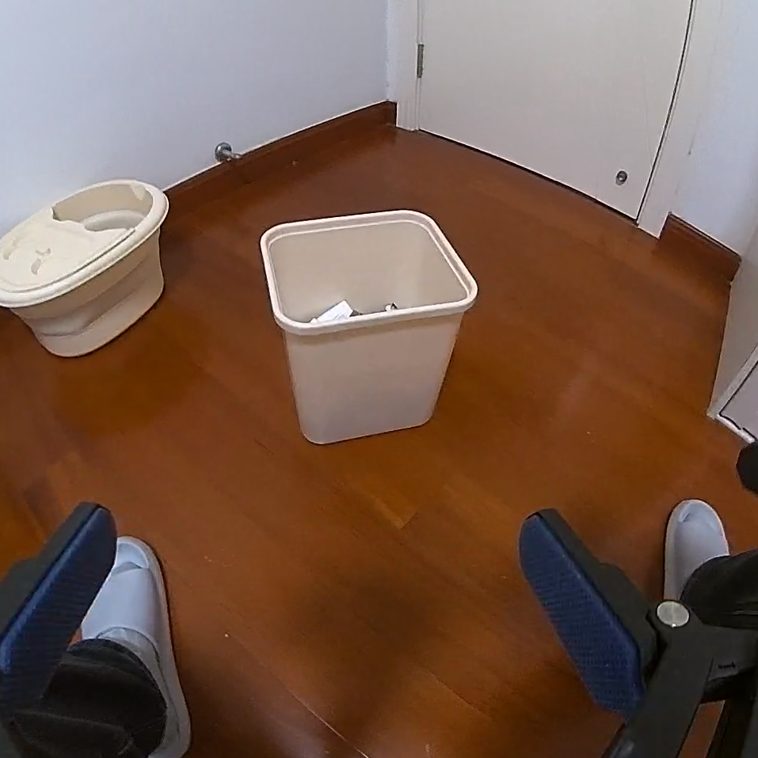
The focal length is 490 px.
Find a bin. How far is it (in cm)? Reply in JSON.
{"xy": [368, 371], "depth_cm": 59.5}
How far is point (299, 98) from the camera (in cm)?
124.1
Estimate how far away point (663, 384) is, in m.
0.748
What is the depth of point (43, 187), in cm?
86.4
